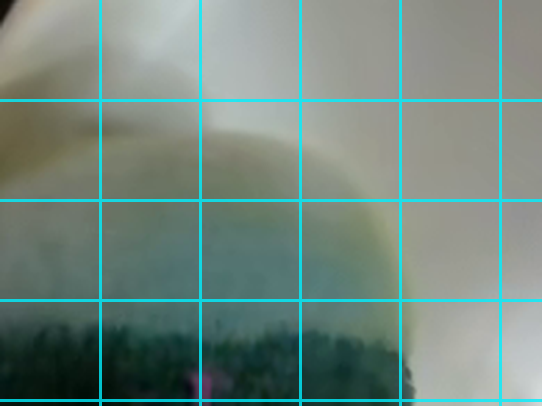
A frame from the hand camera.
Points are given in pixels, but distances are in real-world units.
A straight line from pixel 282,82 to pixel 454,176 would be 2 centimeters long.
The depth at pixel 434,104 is 10 centimeters.
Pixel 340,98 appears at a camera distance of 10 centimeters.
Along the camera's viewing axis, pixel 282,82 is 10 centimeters out.
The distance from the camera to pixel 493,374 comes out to 11 centimeters.
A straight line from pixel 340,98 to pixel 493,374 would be 4 centimeters long.
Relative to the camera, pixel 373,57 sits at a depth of 10 centimeters.
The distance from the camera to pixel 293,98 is 10 centimeters.
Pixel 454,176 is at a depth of 10 centimeters.
